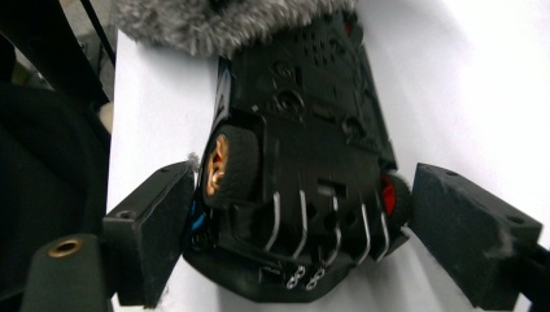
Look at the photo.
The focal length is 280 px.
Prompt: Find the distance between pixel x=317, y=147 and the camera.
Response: about 0.074 meters

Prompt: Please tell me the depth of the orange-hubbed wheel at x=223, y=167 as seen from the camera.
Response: about 0.061 meters

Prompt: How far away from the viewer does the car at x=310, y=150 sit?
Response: about 0.073 meters

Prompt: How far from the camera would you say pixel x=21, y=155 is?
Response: about 0.217 meters

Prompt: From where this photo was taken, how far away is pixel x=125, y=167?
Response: about 0.143 meters

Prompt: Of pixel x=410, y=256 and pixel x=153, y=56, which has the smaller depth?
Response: pixel x=410, y=256

